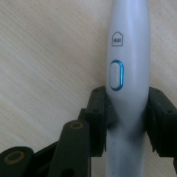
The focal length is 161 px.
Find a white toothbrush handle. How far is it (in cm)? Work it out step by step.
Pixel: (127, 74)
Endpoints: (105, 87), (148, 89)
Apparent size = sqrt((148 - 105)^2 + (89 - 87)^2) = 43 px
Physical size: about 2.3 cm
Distance = focal length * physical size / apparent size = 161 * 2.3 / 43 = 8.6 cm
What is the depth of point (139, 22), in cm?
7.7
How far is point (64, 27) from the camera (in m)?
0.10
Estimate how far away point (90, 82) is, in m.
0.11
